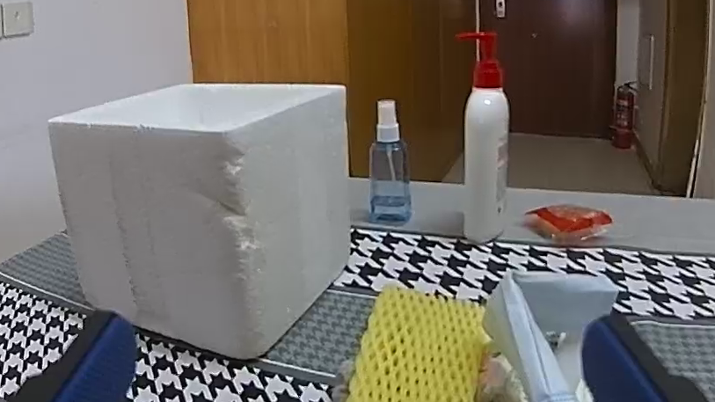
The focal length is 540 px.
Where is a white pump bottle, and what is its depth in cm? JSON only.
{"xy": [485, 149], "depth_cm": 48.4}
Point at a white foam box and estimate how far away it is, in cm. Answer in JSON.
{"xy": [208, 215], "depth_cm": 31.7}
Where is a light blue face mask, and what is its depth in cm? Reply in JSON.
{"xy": [534, 373], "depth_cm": 22.7}
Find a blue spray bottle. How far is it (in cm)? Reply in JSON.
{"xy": [390, 166], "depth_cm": 55.7}
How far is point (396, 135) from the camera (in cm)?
55.4
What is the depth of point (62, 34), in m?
1.25
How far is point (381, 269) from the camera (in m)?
0.47
